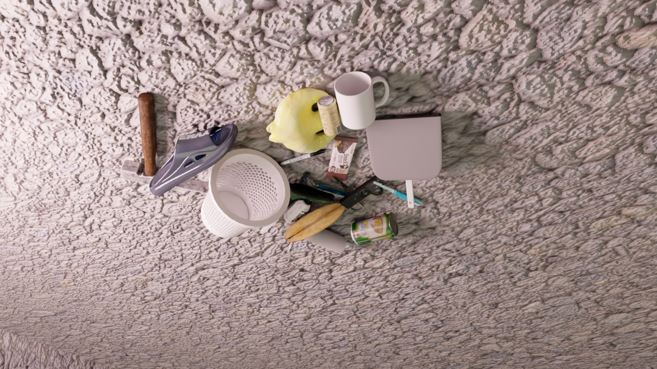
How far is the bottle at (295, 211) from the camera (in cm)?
129.3
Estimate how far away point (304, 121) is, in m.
0.98
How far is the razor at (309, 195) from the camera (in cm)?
122.1
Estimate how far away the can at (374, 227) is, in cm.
133.1
